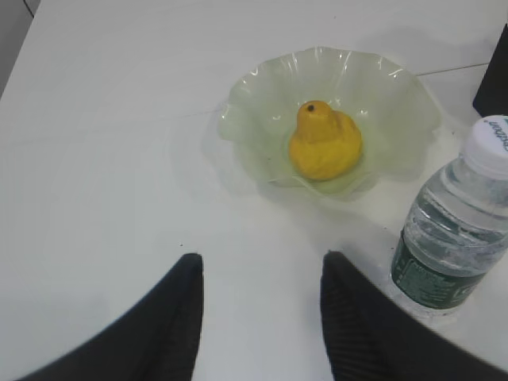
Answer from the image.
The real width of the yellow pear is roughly 3 inches.
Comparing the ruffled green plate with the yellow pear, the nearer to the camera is the yellow pear.
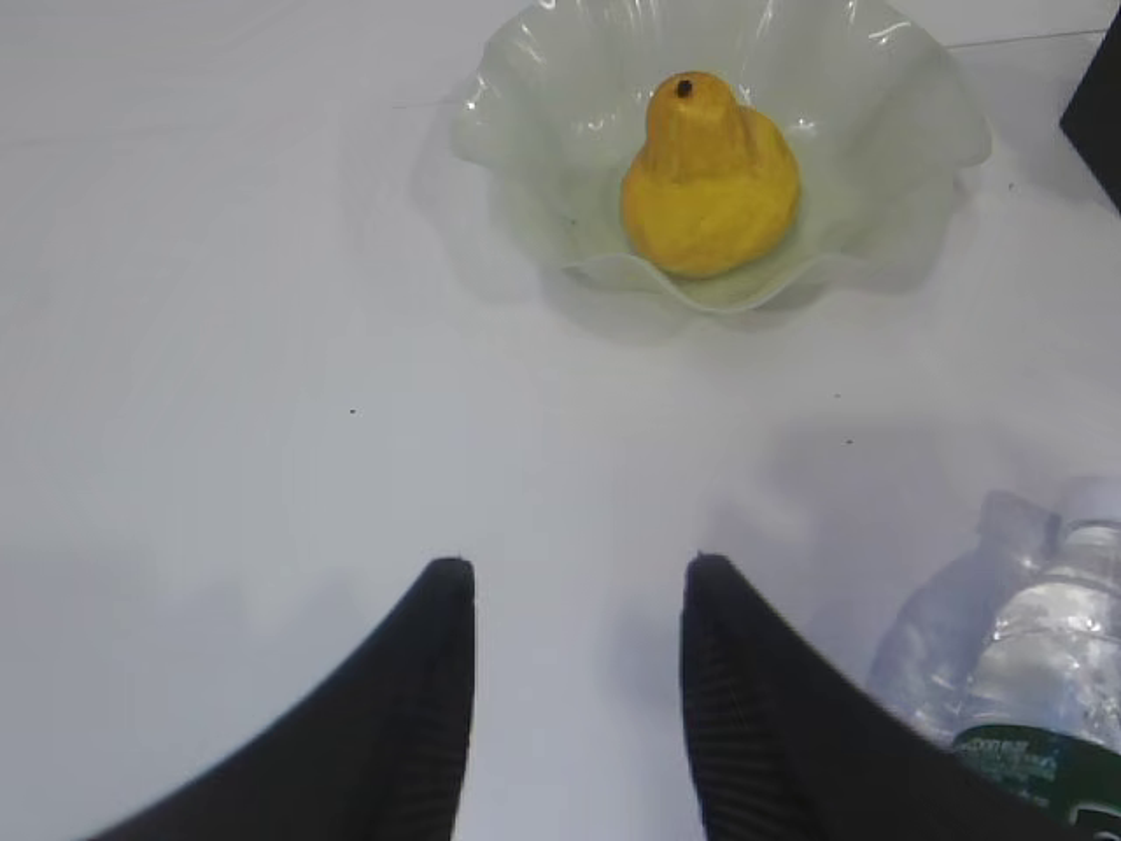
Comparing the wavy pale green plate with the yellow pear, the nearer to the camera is the yellow pear.
